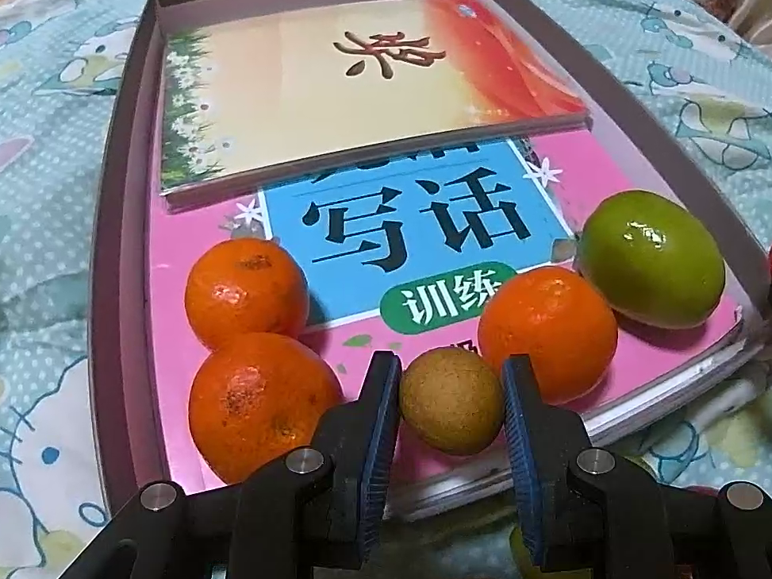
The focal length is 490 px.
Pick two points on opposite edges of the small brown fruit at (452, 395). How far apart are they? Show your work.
Actual size ≈ 2.6 cm
Endpoints: (452, 346), (452, 456)
Apparent size = 456 - 346 = 110 px
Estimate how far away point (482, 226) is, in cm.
19.1
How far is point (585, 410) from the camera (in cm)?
14.7
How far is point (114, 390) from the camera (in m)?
0.108
